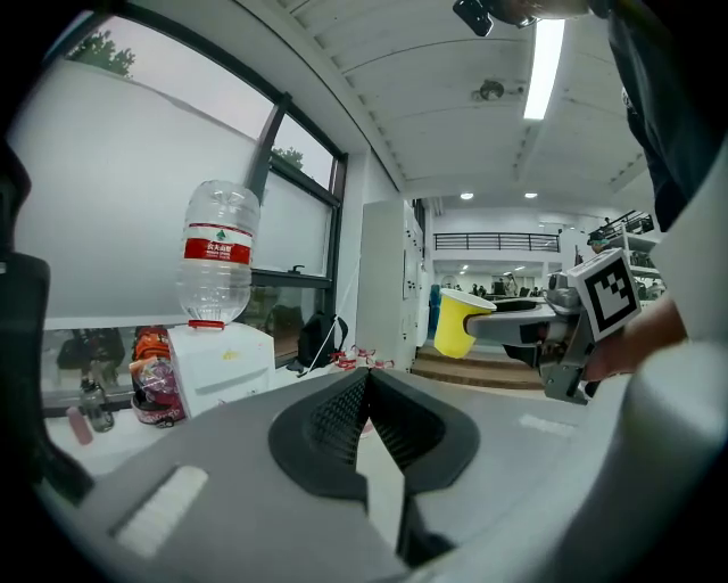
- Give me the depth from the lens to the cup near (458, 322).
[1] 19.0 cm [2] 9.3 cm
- [1]
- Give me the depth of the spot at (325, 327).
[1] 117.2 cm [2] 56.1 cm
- [1]
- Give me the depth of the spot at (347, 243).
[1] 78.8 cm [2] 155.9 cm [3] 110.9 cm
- [2]
